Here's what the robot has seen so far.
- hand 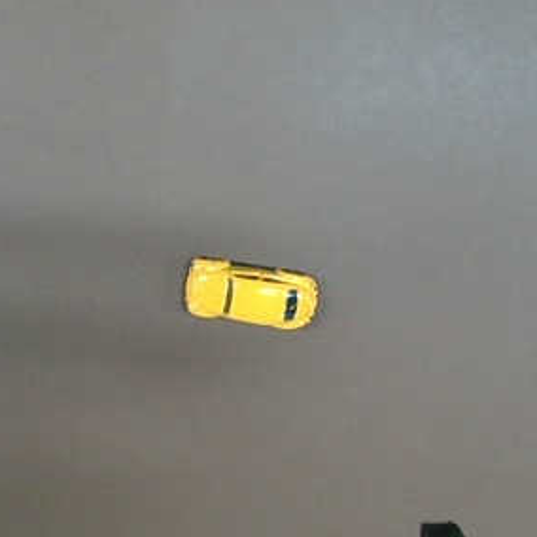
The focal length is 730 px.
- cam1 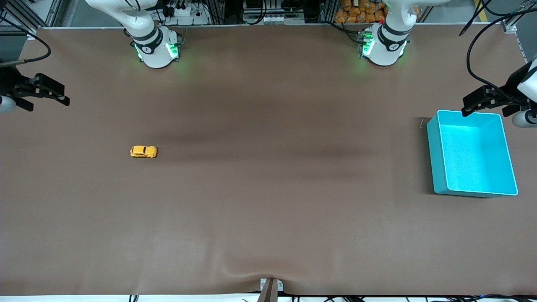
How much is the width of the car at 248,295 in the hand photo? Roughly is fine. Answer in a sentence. The breadth of the car at 248,295 in the hand photo is about 4 cm.
